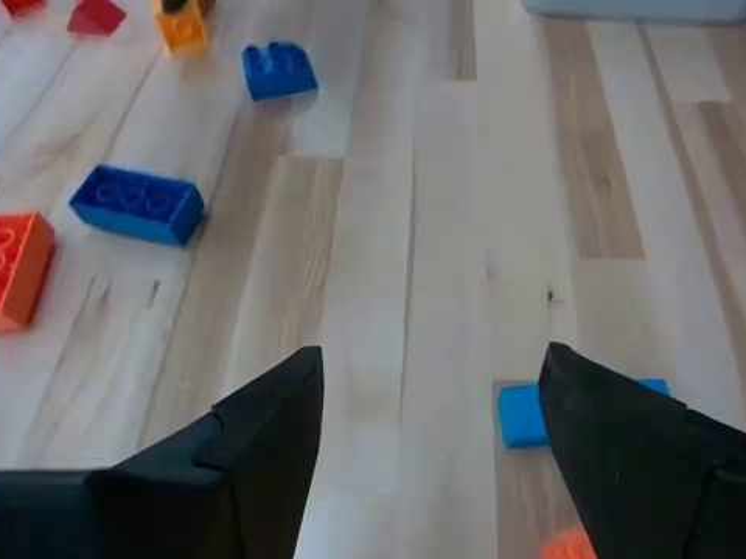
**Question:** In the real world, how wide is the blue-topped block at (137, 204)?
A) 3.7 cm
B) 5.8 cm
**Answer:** A) 3.7 cm

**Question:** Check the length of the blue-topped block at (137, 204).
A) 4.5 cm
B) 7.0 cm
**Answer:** B) 7.0 cm

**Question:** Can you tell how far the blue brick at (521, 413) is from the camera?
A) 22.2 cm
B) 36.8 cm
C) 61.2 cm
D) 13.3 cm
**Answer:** A) 22.2 cm

